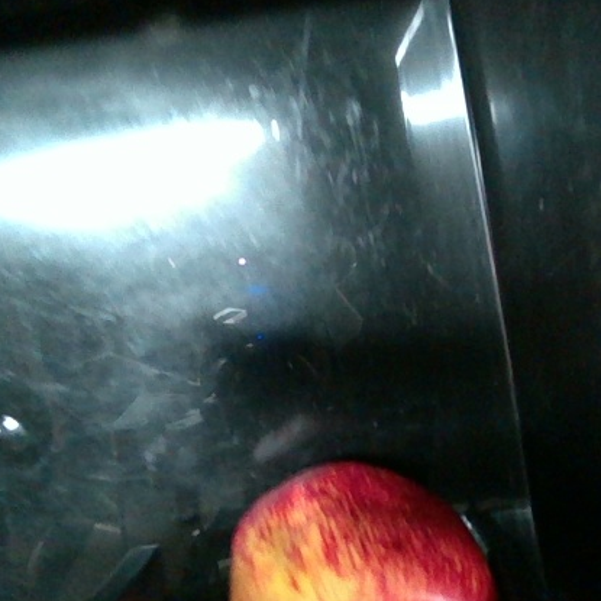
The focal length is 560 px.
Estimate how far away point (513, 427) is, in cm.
18.5
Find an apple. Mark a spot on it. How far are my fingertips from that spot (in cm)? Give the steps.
Where the fingertips would meet: at (328, 557), depth: about 16.4 cm
Apple: at (364, 584), depth: about 10.8 cm
Forward = object depth - fingertip depth = 10.8 - 16.4 = -5.6 cm
Right of the fingertips: about 1.0 cm
Down from the fingertips: about -1.6 cm
Straight-line distance = sqrt(forward^2 + right^2 + down^2) = sqrt((-5.6)^2 + 1.0^2 + (-1.6)^2) = 5.9 cm
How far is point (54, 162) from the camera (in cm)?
15.4
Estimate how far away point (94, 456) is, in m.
0.168
